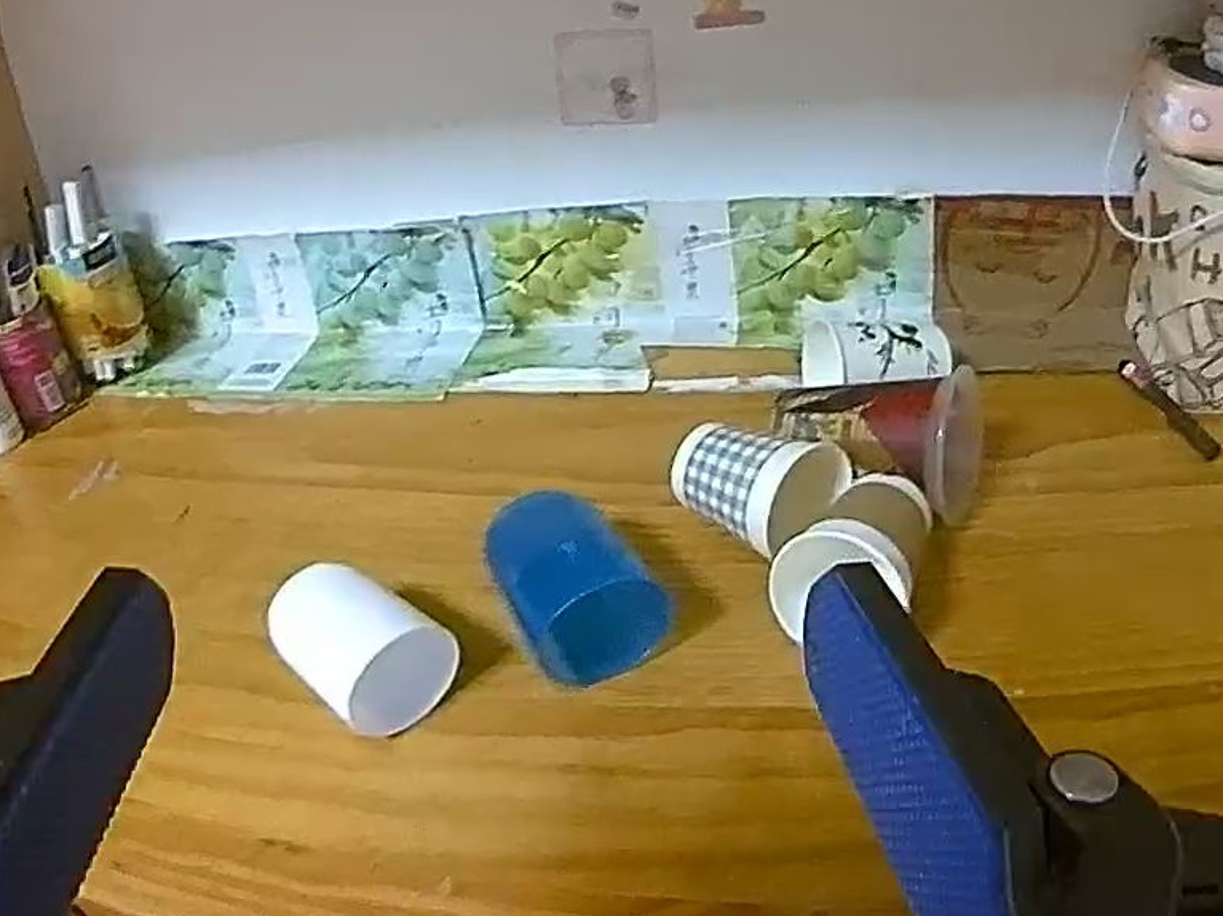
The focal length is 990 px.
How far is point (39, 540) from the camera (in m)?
0.655
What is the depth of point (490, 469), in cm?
64.5
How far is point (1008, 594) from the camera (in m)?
0.451
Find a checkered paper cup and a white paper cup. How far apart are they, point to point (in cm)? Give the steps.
Checkered paper cup: at (738, 481), depth ≈ 50.4 cm
White paper cup: at (358, 647), depth ≈ 43.9 cm
Gap in the image plane ≈ 20.4 cm
Depth gap = 50.4 - 43.9 = 6.5 cm
Straight-line distance = √(gap in the image plane² + depth gap²) = √(20.4² + 6.5²) = 21.4 cm
